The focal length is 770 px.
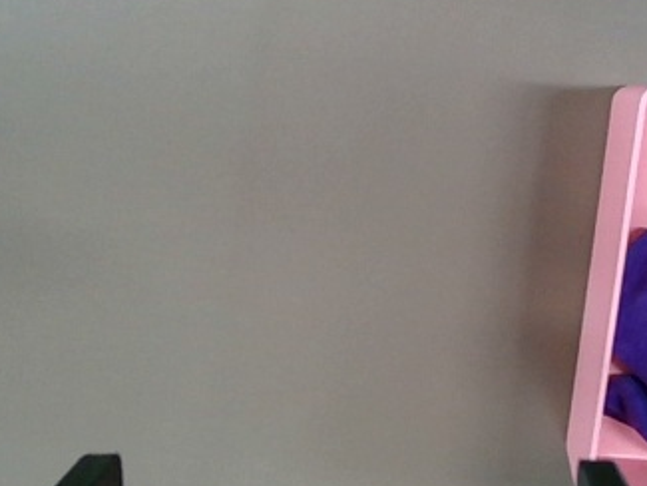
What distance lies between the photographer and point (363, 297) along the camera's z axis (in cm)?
60.9

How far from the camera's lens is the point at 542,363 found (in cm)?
61.0

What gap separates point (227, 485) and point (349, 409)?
0.12m

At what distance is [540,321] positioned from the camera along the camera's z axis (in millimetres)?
601

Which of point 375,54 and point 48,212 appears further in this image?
point 48,212

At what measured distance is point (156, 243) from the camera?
24.13 inches

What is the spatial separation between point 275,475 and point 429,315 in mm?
189

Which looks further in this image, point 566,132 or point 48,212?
point 48,212

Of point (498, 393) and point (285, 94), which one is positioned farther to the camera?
point (498, 393)

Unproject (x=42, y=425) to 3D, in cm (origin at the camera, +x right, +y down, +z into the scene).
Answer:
(-22.7, 14.8, 66.7)

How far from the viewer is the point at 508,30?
0.54 meters

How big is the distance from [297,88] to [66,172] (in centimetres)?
18.7

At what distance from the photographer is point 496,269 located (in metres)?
0.59

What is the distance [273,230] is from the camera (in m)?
0.60

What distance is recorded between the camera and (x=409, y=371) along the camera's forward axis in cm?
62.2

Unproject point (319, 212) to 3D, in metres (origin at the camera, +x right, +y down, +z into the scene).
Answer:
(-0.002, -0.024, 0.593)

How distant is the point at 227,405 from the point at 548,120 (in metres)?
0.34
